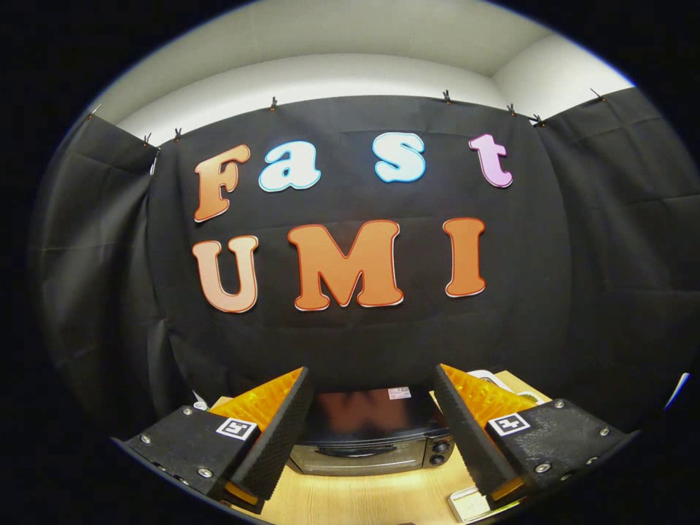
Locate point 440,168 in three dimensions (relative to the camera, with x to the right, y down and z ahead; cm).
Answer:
(31.4, -39.0, 74.5)

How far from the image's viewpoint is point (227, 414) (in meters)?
0.08

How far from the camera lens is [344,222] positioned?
0.74 meters

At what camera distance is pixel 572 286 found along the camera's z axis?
2.344 ft

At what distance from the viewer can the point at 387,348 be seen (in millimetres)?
734

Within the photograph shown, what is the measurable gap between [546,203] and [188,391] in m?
1.86

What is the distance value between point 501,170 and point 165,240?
4.589 ft

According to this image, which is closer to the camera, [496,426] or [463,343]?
[496,426]

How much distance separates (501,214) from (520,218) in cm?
10.1

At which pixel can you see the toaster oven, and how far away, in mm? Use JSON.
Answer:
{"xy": [370, 437], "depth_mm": 302}

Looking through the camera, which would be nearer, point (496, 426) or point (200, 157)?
point (496, 426)

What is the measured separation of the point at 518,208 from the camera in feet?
2.42

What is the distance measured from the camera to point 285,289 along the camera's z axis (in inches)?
29.32

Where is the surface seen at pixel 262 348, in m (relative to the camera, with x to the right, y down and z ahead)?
(-0.316, 0.343, 0.760)

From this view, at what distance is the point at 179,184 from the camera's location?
2.511 ft

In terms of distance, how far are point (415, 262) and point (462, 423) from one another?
687mm

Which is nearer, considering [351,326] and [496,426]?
[496,426]

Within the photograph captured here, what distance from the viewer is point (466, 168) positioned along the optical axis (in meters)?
0.74
